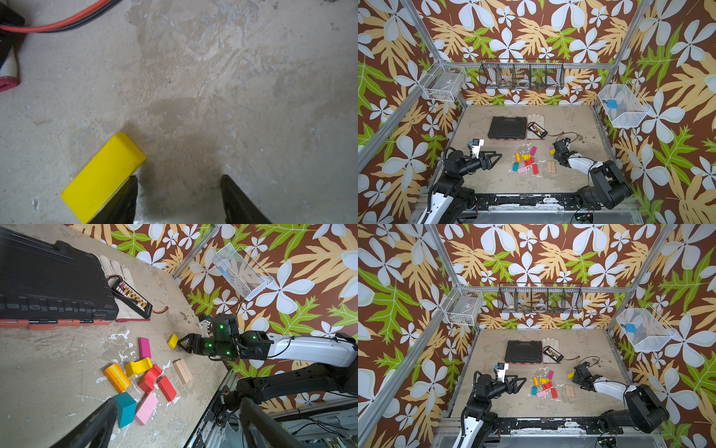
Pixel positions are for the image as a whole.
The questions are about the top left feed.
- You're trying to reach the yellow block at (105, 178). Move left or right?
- left
